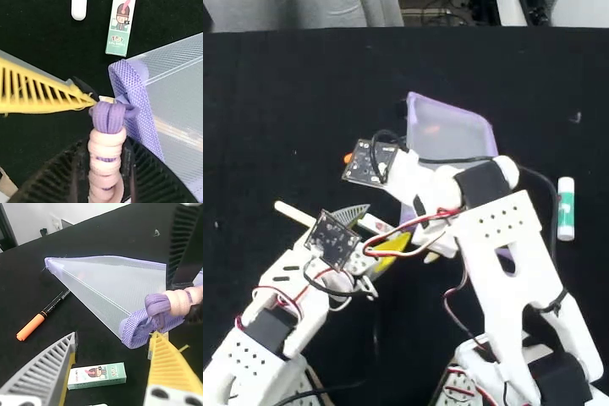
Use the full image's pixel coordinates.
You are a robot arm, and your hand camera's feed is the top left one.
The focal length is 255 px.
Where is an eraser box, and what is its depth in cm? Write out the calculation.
Position in the image: (123, 20)
Edges: (110, 15), (132, 18)
Size in the image = √((132 - 110)² + (18 - 15)²) = 22 px
True size ≈ 1.6 cm
Distance = focal length · true size / size in the image = 255 · 1.6 / 22 = 18.5 cm
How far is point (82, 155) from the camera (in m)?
0.117
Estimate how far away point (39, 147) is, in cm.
23.5
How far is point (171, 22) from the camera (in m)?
0.216
